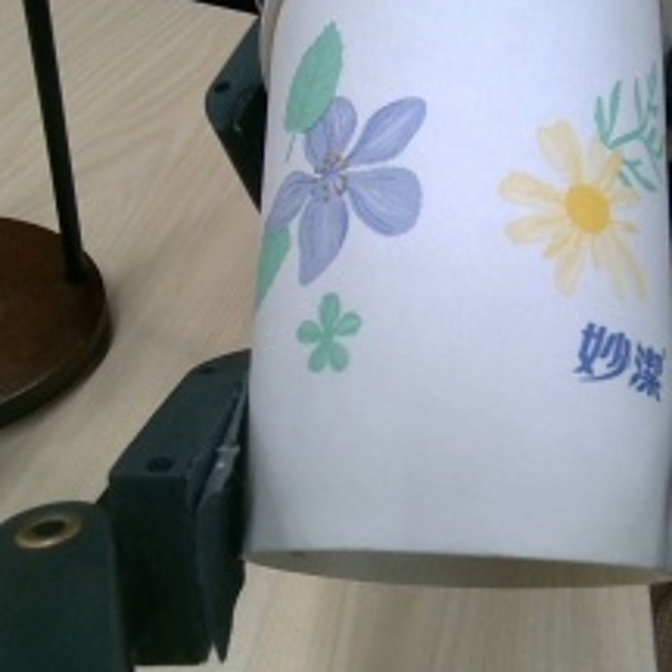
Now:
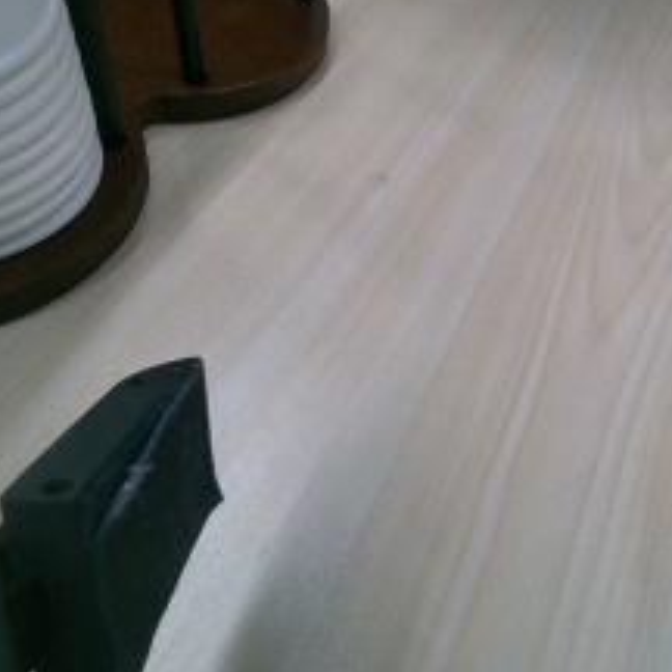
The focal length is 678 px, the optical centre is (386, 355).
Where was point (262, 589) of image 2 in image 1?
out of view
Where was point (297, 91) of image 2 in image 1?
[73, 384]
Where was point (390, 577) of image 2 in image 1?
out of view
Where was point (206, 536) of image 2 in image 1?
out of view
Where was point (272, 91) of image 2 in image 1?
[42, 394]
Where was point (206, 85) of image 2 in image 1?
out of view
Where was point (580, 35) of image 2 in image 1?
hidden
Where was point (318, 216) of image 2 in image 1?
hidden
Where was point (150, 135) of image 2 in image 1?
out of view
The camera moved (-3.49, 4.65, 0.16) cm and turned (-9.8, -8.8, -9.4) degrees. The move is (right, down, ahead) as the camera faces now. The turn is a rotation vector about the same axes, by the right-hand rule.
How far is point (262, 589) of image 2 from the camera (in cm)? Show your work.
Same point in image 1: out of view, so can't triangulate
Estimated depth ≈ 13.8 cm
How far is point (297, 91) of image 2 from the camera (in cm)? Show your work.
Same point in image 1: (73, 384)
Lens distortion: small
Without the rotation = (73, 384) rotated by (9.8, 8.8, 9.4) degrees = (197, 228)
Parallax in y = 228 - 91 = 137 px
Pixels from centre = 228 - 355 = -127 px
Depth = (focal length · move down - pixels from centre · move ahead) / parallax = (678 · 4.65 - (-127) · 0.16) / 137 = (3152.7 - (-20.32)) / 137 = 3173.02 / 137 = 23.2 cm
